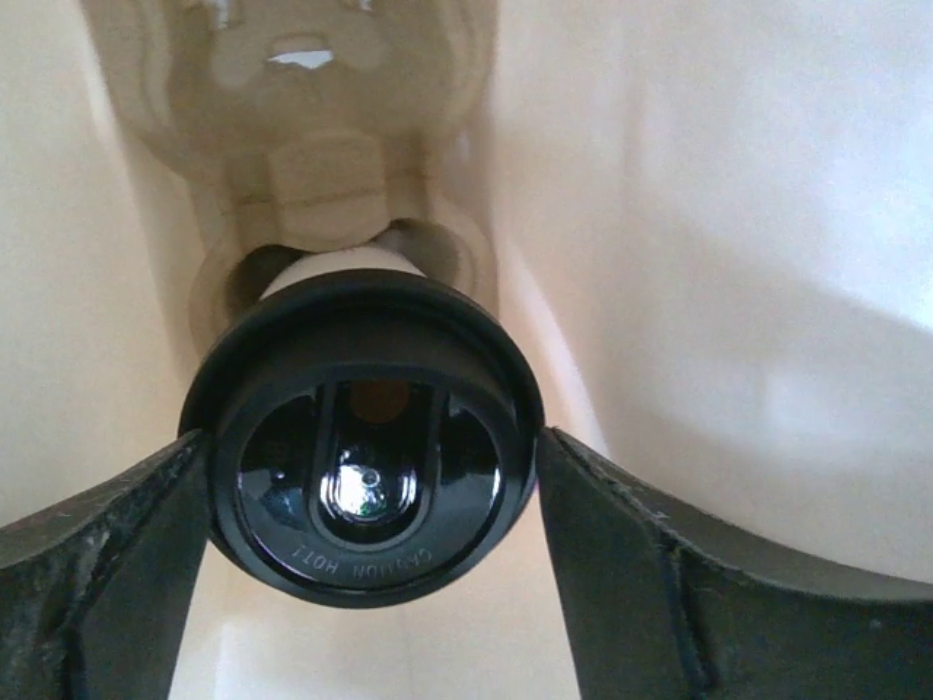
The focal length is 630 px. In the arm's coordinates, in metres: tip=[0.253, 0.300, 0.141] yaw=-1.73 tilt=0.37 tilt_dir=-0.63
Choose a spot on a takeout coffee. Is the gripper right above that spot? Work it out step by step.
Takeout coffee: at (362, 489)
Where the gripper would land: (377, 441)
Offset right in the picture ≈ -0.005 m
Offset up in the picture ≈ -0.005 m
Picture right, in the arm's axes = (cos(yaw), sin(yaw)) = (cos(-1.73), sin(-1.73)) = (-0.159, -0.987)
Picture up, in the arm's axes = (-sin(yaw), cos(yaw)) = (0.987, -0.159)
Move = offset right · picture right + offset up · picture up = -0.005 · (-0.159, -0.987) + (-0.005) · (0.987, -0.159) = (-0.004, 0.006) m
New position = tip + move = (0.253, 0.300) + (-0.004, 0.006) = (0.249, 0.306) m
Distance to move = √((-0.004)² + 0.006²) = 0.007 m
Lined up (within 0.02 m)? 0.007 < 0.02, so yes
